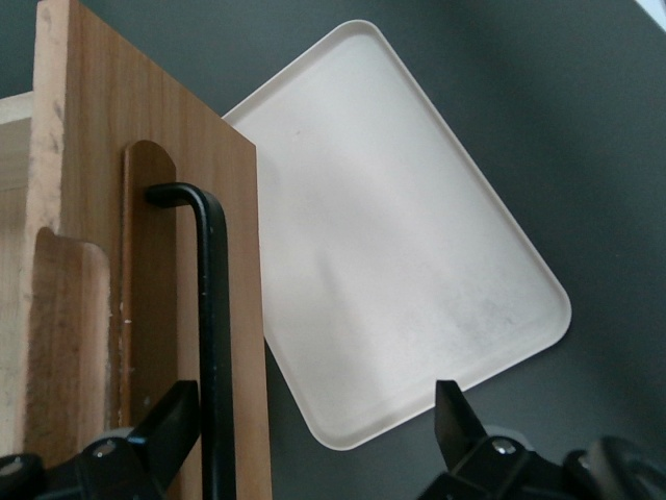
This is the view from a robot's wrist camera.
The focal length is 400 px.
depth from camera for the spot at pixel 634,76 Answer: 346 millimeters.
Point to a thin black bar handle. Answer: 212,333
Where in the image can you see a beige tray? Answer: 395,241
